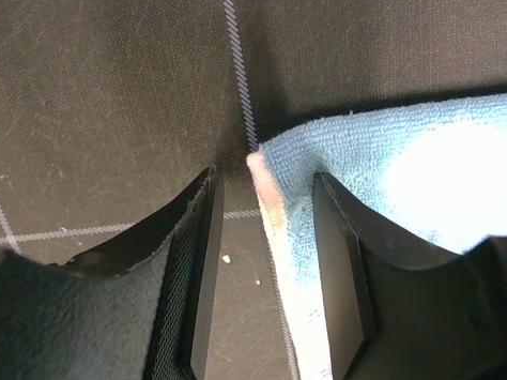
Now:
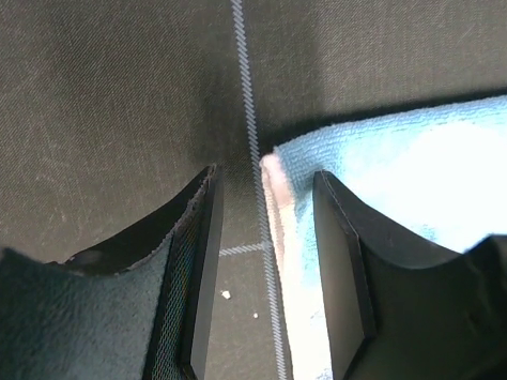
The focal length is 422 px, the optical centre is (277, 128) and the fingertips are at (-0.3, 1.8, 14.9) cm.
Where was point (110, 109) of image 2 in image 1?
[95, 64]
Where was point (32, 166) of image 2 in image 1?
[26, 122]
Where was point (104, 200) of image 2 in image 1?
[97, 158]
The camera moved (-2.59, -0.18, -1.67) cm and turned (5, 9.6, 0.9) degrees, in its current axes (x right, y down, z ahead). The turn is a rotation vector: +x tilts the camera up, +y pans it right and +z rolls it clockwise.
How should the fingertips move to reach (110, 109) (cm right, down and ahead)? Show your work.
Match in image 1: (95, 64)
Lens distortion: small
With the camera's turn undone = (95, 64) rotated by (-5, -9.6, -0.9) degrees = (5, 101)
Disparity in x = 5 - 110 = -105 px
Pixels from centre = 5 - 277 = -272 px
Depth = (focal length · move right - pixels from centre · move ahead) / disparity = (422 · (-2.59) - (-272) · (-1.67)) / (-105) = (-1092.98 - 454.24) / (-105) = -1547.22 / (-105) = 14.7 cm
Right of the camera = (x - centre x) · depth / focal length = (110 - 277) · 14.7 / 422 = -5.8 cm
Down from the camera = (y - centre y) · depth / focal length = (109 - 128) · 14.7 / 422 = -0.7 cm
From the fingertips = (right, down, depth) - fingertips = (-5.8, -0.7, 14.7) - (-0.3, 1.8, 14.9) = (-5.5, -2.5, -0.2) cm
Between the fingers? no
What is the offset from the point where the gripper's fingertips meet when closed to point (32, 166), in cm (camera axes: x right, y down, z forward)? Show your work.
Match in image 1: (26, 122)
Lens distortion: small
With the camera's turn undone = (26, 122) rotated by (-5, -9.6, -0.9) degrees = (-82, 166)
Disparity in x = -82 - 32 = -114 px
Pixels from centre = -82 - 277 = -359 px
Depth = (focal length · move right - pixels from centre · move ahead) / disparity = (422 · (-2.59) - (-359) · (-1.67)) / (-114) = (-1092.98 - 599.53) / (-114) = -1692.51 / (-114) = 14.8 cm
Right of the camera = (x - centre x) · depth / focal length = (32 - 277) · 14.8 / 422 = -8.6 cm
Down from the camera = (y - centre y) · depth / focal length = (166 - 128) · 14.8 / 422 = 1.3 cm
From the fingertips = (right, down, depth) - fingertips = (-8.6, 1.3, 14.8) - (-0.3, 1.8, 14.9) = (-8.3, -0.5, -0.1) cm
Between the fingers? no
